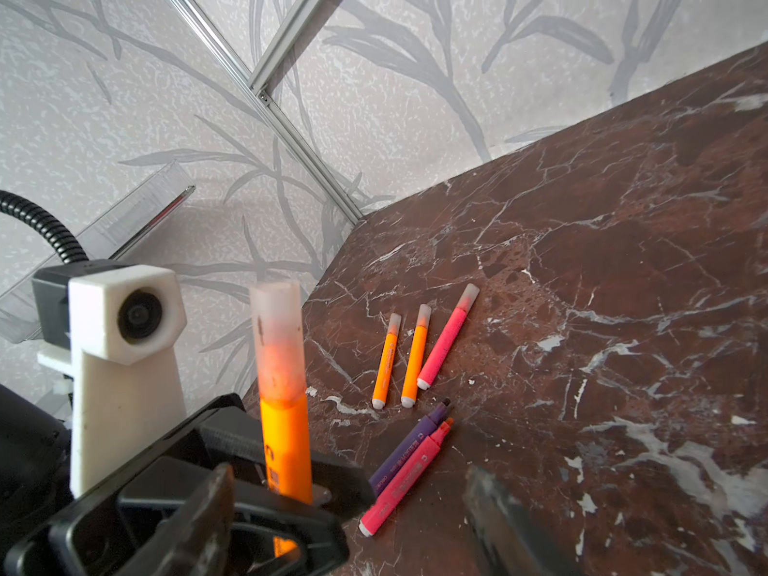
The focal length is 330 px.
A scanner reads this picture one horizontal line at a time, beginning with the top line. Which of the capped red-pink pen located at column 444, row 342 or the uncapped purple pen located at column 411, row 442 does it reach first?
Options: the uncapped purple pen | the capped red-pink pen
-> the capped red-pink pen
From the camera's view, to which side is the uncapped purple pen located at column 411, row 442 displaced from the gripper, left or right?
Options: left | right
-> right
